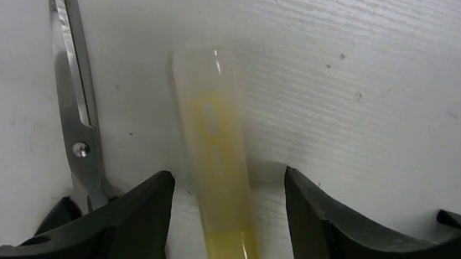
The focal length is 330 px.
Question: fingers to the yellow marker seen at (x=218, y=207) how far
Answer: The yellow marker lies roughly 1.5 centimetres from the fingertips.

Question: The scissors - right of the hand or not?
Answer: No.

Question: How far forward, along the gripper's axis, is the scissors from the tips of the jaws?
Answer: The approach-axis offset between the TCP and the scissors is 1.1 centimetres.

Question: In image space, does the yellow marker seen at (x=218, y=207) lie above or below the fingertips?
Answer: The yellow marker seen at (x=218, y=207) appears below the fingertips in the image.

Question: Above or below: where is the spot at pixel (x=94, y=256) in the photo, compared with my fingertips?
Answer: The spot at pixel (x=94, y=256) appears below the fingertips in the photo.

